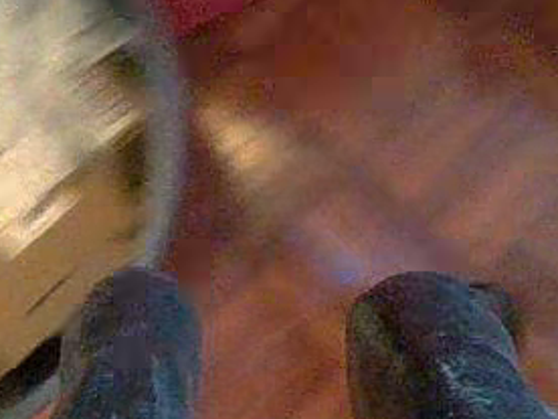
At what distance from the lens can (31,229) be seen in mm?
446

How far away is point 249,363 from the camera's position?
2.056 ft

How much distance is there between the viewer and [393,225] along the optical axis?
0.636 meters

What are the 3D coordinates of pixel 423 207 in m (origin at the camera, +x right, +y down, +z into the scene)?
(0.109, 0.000, 0.638)

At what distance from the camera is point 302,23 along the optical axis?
25.07 inches

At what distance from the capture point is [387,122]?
25.16 inches

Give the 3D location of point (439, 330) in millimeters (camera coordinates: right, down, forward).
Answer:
(16, 13, 84)

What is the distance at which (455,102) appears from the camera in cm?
64.2

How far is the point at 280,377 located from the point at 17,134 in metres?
0.294

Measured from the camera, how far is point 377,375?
9.0 centimetres

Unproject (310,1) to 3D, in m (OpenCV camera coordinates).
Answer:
(0.022, -0.158, 0.637)

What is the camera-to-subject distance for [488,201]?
0.640 m

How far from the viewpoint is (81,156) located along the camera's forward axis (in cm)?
43.9

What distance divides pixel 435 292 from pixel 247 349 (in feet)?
1.788

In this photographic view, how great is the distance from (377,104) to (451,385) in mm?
576
